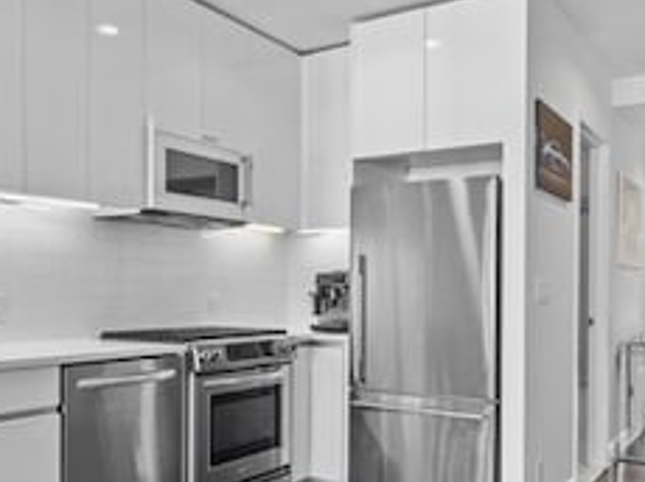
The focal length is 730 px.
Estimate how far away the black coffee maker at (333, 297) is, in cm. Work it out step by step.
Endpoints: (331, 270), (329, 332)
Actual size ~ 37.3 cm
Size in pixels = sqrt((331 - 329)**2 + (332 - 270)**2) = 62 px
Depth = focal length * actual size / size in pixels = 730 * 37.3 / 62 = 439.2 cm
